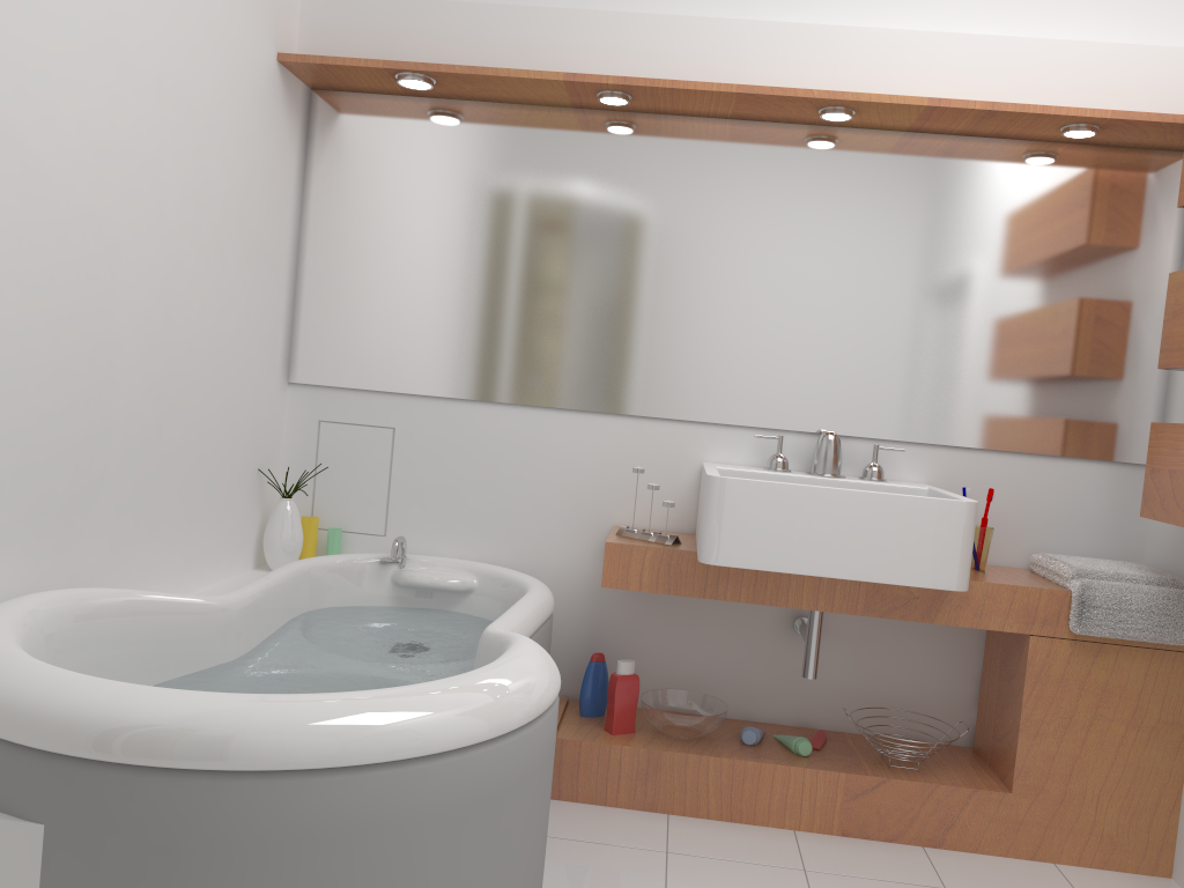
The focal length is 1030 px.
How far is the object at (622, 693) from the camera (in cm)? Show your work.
Endpoints: (626, 659), (619, 735)
True span ≈ 21.0 cm
Span in the image = sqrt((626 - 619)^2 + (735 - 659)^2) = 76 px
Depth = focal length * true span / span in the image = 1030 * 21.0 / 76 = 284.6 cm
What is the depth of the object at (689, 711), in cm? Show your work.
Endpoints: (639, 701), (725, 716)
True span ≈ 24.4 cm
Span in the image = sqrt((725 - 639)^2 + (716 - 701)^2) = 87 px
Depth = focal length * true span / span in the image = 1030 * 24.4 / 87 = 288.9 cm
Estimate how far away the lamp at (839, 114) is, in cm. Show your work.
Endpoints: (819, 112), (854, 112)
True span ≈ 9.8 cm
Span in the image = 854 - 819 = 35 px
Depth = focal length * true span / span in the image = 1030 * 9.8 / 35 = 288.4 cm
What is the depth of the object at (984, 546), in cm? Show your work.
Endpoints: (985, 526), (976, 570)
True span ≈ 12.4 cm
Span in the image = sqrt((985 - 976)^2 + (570 - 526)^2) = 45 px
Depth = focal length * true span / span in the image = 1030 * 12.4 / 45 = 283.8 cm
